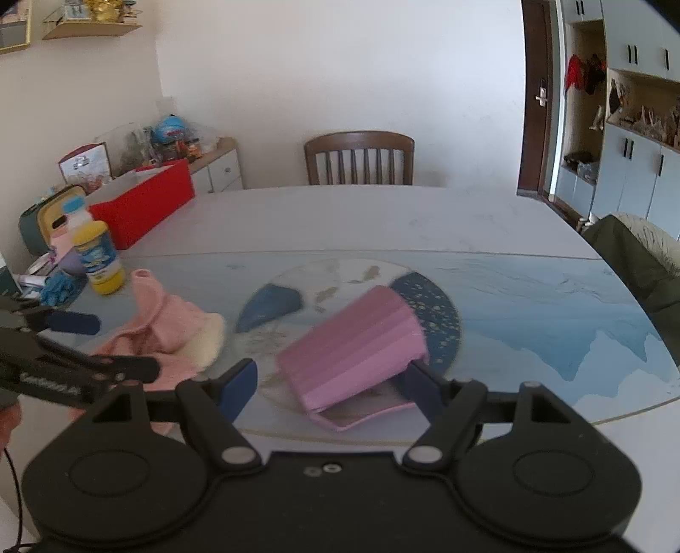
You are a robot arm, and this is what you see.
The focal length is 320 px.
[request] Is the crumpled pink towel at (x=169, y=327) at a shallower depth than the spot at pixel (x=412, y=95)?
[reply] Yes.
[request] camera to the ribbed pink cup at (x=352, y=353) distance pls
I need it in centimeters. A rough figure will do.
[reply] 23 cm.
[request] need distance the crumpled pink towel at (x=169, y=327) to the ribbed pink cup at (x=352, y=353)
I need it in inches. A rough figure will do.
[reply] 7 in.
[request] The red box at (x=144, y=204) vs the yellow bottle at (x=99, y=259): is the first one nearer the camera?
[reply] No.
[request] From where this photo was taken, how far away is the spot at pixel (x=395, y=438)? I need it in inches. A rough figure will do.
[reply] 9 in.
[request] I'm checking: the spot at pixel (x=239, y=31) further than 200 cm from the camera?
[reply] No.
